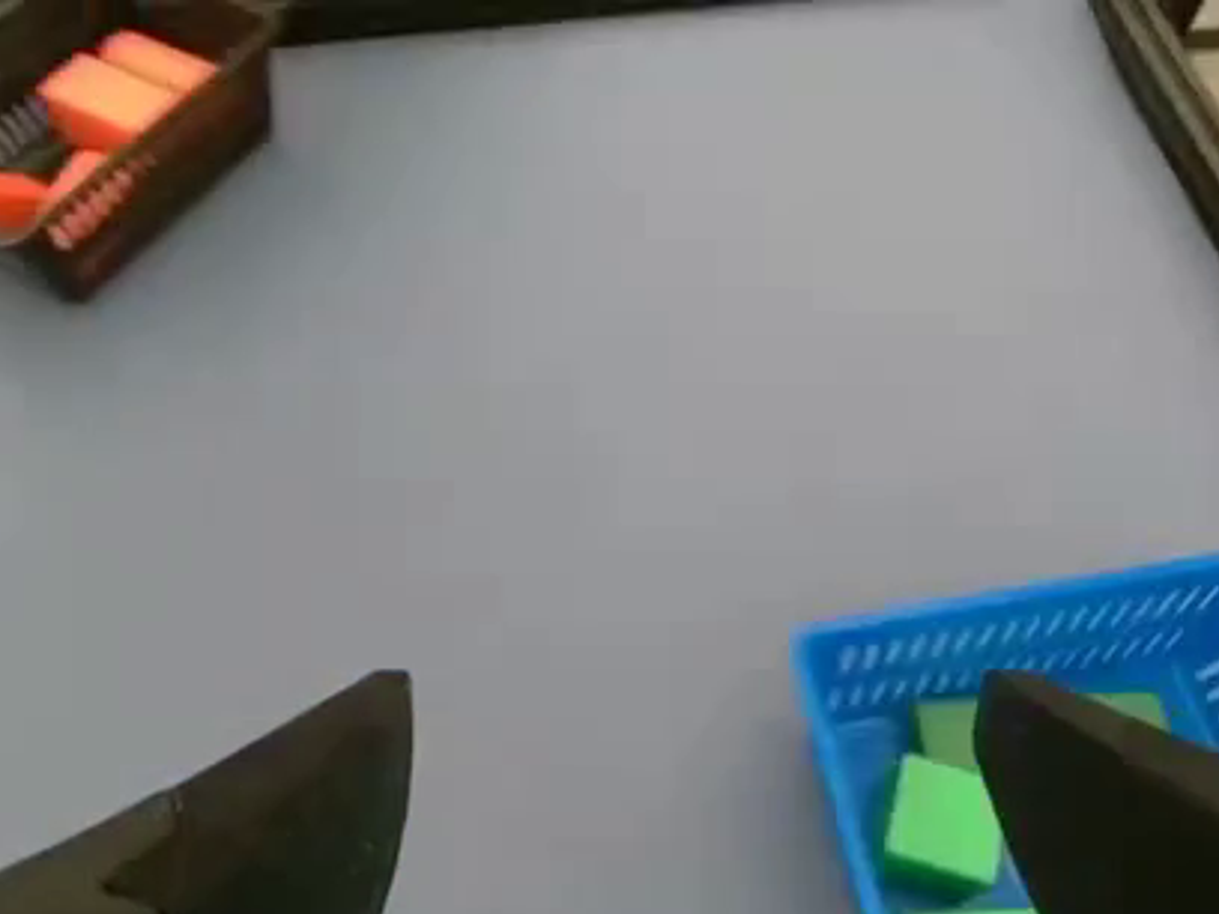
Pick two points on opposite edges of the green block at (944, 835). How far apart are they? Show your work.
Real size: about 3.3 cm
Endpoints: (933, 892), (958, 769)
Apparent size = sqrt((958 - 933)^2 + (892 - 769)^2) = 126 px
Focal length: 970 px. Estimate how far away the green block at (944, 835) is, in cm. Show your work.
Depth = focal length * real size / apparent size = 970 * 3.3 / 126 = 25.4 cm
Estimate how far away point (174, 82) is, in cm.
40.0
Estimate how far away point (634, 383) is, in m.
0.366
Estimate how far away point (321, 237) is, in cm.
40.4
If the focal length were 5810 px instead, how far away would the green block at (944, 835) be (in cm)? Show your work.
Depth = focal length * real size / apparent size = 5810 * 3.3 / 126 = 152.2 cm
